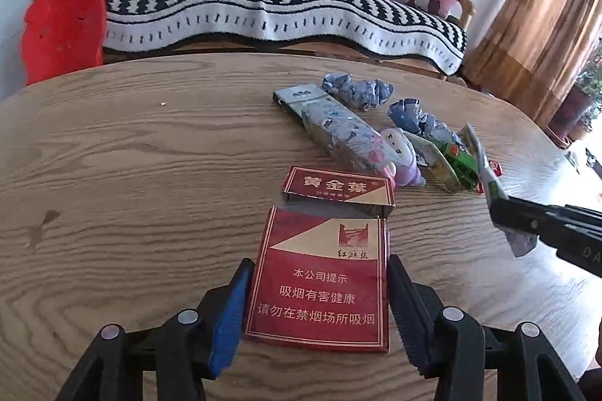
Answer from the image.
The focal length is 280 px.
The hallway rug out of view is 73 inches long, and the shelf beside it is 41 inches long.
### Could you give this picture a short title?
Robot Grippers Tidying a Table

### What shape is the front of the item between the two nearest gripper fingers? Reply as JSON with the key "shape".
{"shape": "rectangle"}

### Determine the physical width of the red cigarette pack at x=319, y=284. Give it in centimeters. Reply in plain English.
Looks like 5.4 cm.

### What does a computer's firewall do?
A firewall monitors network traffic and blocks connections that its rules don't allow.

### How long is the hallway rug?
The hallway rug is 73 inches long.

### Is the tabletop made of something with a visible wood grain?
Yes, it has wood grain.

